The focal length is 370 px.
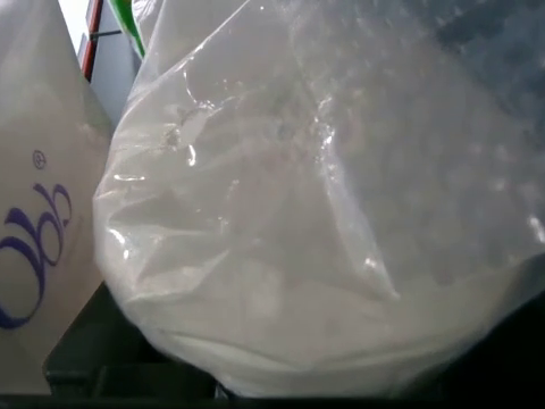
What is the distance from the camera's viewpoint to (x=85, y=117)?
0.496 feet

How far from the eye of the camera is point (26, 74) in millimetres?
121

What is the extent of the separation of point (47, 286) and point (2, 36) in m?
0.081

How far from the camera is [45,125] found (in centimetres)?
12.7

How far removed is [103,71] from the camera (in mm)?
376

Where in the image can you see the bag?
(335,227)

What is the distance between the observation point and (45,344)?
0.117 metres

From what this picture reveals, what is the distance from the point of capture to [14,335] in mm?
105

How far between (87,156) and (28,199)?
3.9 cm

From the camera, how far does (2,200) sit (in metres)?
0.105

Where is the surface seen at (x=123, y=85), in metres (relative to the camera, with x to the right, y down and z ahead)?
(-0.144, -0.115, 0.357)

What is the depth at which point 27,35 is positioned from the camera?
12.3 cm

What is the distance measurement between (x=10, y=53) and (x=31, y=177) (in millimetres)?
39

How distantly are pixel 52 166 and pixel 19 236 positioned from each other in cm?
2.9

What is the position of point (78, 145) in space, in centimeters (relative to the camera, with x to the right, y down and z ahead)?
(-7.6, -2.3, 14.4)
